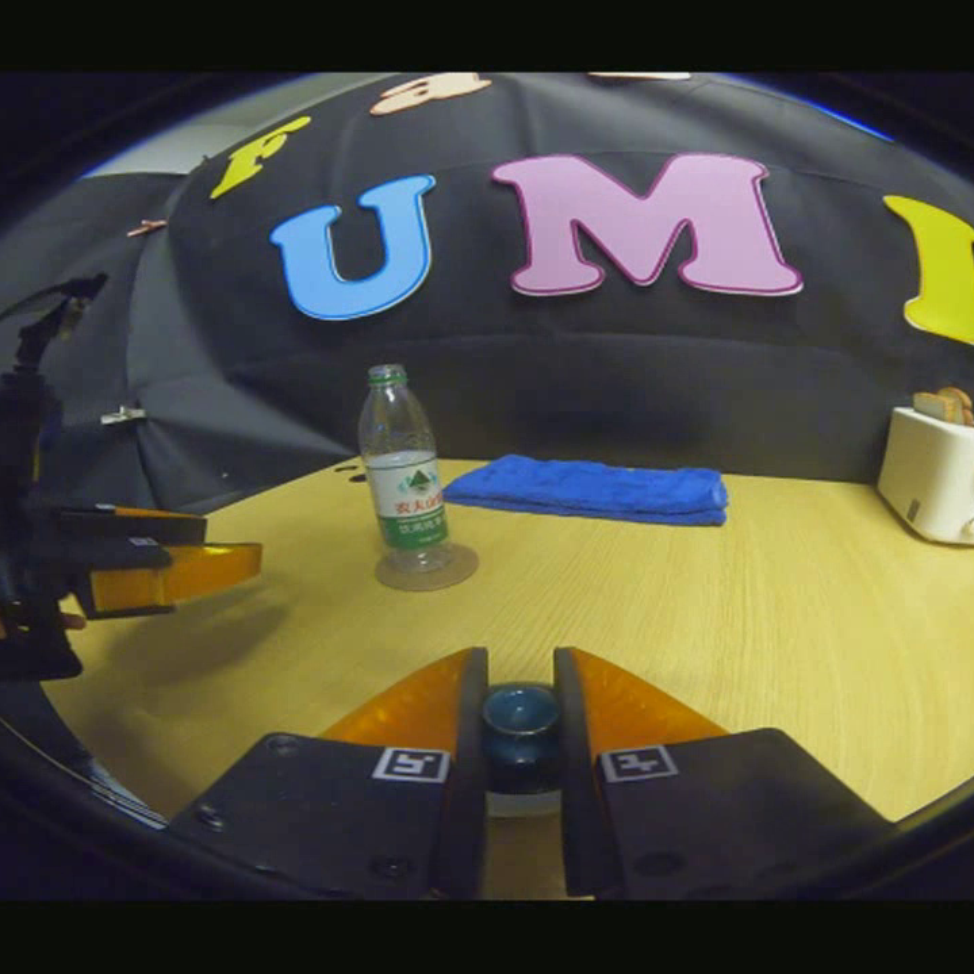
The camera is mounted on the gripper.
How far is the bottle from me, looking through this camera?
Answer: Approx. 14.0 inches.
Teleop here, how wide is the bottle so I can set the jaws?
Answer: Approx. 2.5 inches.
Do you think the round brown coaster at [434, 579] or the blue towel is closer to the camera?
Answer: The round brown coaster.
